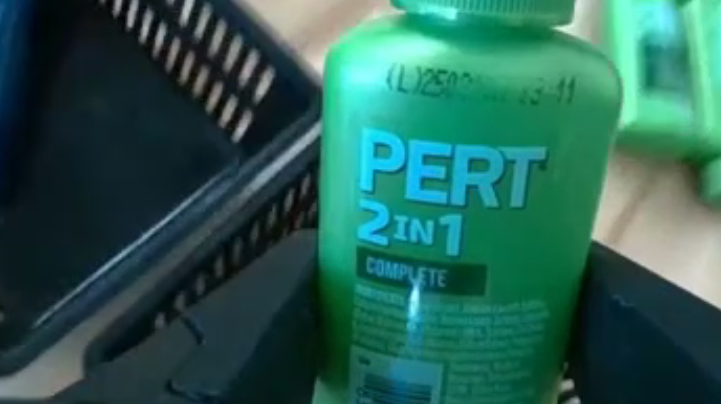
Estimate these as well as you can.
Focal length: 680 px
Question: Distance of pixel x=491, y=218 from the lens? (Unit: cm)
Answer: 8.4

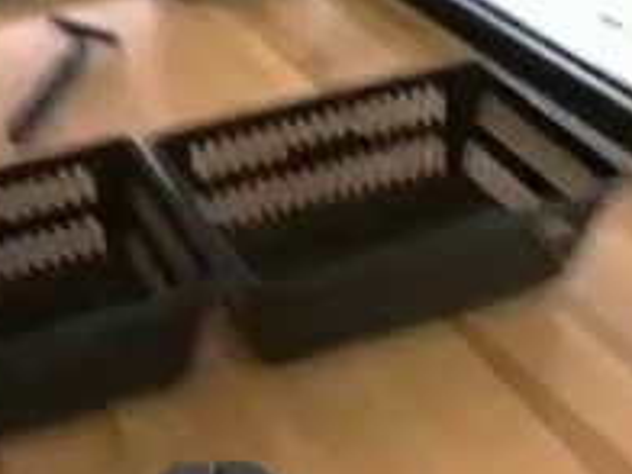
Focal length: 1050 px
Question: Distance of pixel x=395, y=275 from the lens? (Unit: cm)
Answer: 37.3

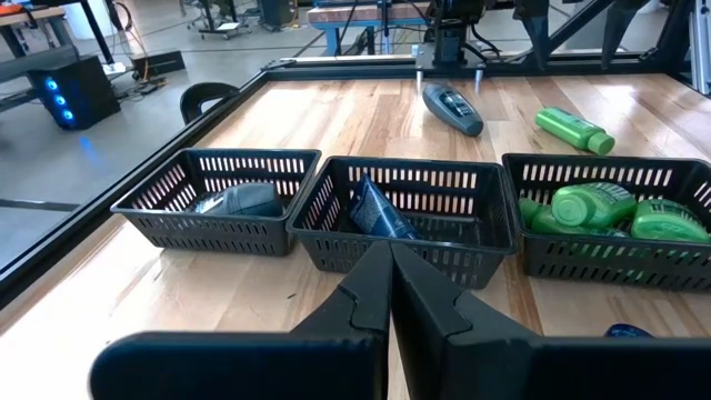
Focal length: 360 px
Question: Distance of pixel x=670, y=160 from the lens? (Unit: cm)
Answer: 29.4

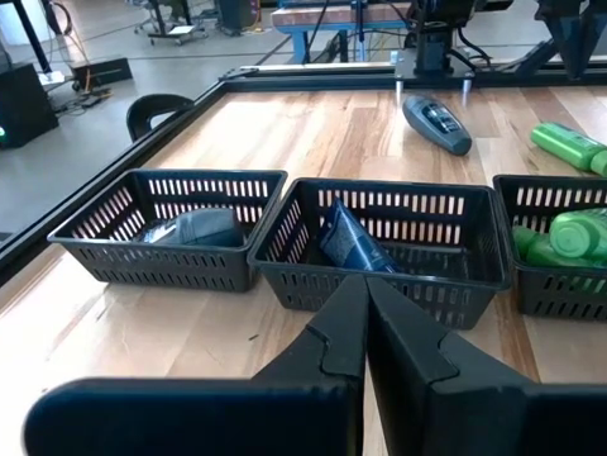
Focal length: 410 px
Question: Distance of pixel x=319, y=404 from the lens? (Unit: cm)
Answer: 3.4

